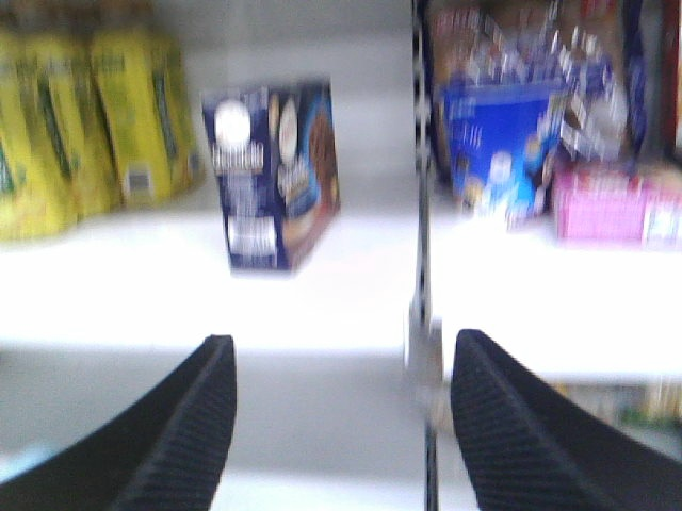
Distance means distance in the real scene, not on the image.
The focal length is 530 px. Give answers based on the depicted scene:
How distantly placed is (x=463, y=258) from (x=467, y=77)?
21.0cm

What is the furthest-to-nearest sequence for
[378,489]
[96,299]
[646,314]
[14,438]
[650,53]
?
[14,438], [378,489], [650,53], [96,299], [646,314]

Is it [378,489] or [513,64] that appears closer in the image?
[513,64]

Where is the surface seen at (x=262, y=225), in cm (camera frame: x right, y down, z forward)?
(-4.9, -0.8, 32.4)

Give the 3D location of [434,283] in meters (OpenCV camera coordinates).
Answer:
(0.058, 0.029, 0.331)

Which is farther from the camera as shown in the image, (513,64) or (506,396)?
(513,64)

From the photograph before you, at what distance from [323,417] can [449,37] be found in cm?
47.1

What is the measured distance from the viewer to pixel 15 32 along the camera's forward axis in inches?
16.60

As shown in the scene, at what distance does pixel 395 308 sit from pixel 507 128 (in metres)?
0.150

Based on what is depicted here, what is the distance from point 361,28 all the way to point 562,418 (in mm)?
557

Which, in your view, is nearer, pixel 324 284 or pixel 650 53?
pixel 324 284

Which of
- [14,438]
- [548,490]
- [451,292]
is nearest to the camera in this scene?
[548,490]

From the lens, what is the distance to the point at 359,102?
1.974ft

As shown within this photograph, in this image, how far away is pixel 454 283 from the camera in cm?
32.9

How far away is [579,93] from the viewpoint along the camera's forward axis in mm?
468

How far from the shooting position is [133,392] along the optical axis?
30.05 inches

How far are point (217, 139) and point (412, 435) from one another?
0.466 metres

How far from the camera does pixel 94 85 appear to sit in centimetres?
49.9

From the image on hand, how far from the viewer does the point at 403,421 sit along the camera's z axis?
660mm

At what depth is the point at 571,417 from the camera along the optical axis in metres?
0.082

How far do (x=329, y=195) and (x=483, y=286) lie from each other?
0.576 ft

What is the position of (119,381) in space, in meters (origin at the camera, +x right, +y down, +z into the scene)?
(-0.331, 0.216, 0.793)

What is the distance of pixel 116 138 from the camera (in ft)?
1.708
